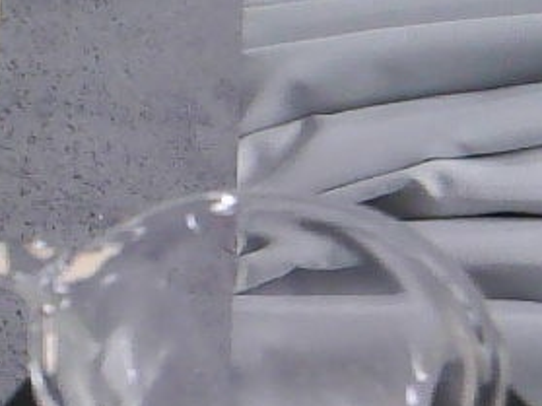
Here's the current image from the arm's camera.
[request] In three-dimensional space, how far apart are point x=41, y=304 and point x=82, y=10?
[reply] Approx. 37.5 centimeters.
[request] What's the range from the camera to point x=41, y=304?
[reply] Approx. 10.2 centimeters.
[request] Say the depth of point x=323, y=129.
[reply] Approx. 66.2 centimeters.
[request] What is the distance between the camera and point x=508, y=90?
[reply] Approx. 62.5 centimeters.
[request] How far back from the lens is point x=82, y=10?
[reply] Approx. 45.6 centimeters.
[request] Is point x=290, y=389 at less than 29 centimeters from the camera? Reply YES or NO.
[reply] YES.
